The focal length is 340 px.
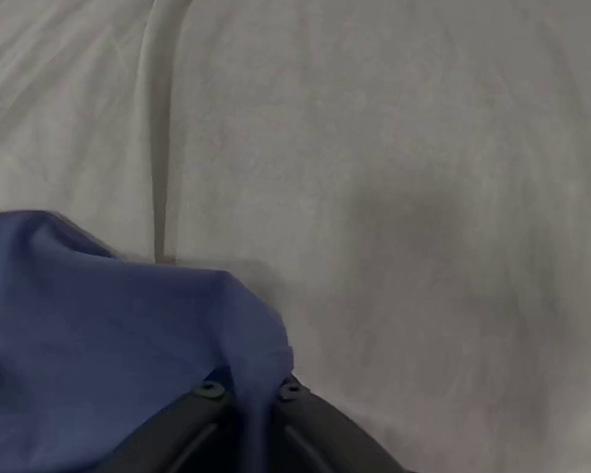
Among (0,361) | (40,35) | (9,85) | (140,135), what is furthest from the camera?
(40,35)

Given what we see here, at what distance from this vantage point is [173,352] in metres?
0.114

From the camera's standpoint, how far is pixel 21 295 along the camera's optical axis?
11.7 cm

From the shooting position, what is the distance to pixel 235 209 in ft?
0.462

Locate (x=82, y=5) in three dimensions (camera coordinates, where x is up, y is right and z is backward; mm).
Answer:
(207, -183, -218)

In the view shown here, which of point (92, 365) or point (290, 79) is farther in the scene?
point (290, 79)

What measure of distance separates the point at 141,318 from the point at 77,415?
49 mm

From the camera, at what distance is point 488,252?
0.134 m

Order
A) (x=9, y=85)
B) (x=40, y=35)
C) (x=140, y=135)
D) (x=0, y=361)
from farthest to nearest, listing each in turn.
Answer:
1. (x=40, y=35)
2. (x=9, y=85)
3. (x=140, y=135)
4. (x=0, y=361)

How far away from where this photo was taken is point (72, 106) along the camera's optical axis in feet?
0.540

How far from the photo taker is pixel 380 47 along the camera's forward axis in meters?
0.186

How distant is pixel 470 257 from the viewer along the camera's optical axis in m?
0.134

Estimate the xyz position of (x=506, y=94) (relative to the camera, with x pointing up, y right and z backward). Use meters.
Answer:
(0.083, 0.131, -0.174)

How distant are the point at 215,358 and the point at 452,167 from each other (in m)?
0.132

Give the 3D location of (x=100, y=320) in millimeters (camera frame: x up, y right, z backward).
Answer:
(-34, -74, -116)

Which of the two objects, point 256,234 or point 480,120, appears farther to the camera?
point 480,120

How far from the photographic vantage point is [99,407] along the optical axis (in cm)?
10.5

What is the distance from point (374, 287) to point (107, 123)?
0.155 metres

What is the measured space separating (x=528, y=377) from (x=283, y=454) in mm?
104

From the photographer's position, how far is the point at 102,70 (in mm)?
177

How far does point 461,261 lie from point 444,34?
163 millimetres

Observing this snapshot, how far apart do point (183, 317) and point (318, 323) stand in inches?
1.93
